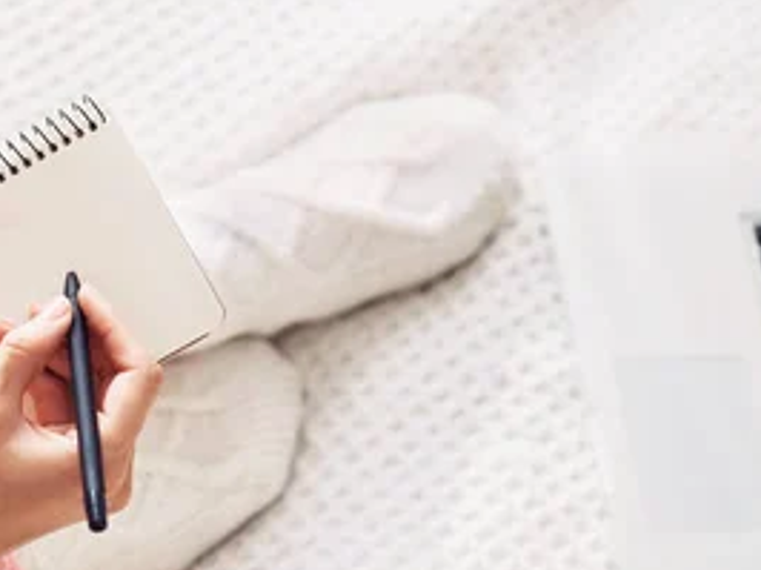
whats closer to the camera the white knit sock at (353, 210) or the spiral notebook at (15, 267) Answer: The spiral notebook, it seems.
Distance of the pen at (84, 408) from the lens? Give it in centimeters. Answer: 81.4 cm or so.
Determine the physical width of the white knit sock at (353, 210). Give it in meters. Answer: About 0.104 m across.
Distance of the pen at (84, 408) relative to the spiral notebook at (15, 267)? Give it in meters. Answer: Straight line: 0.097 m.
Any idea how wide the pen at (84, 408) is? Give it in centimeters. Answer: 0.9 cm, roughly.
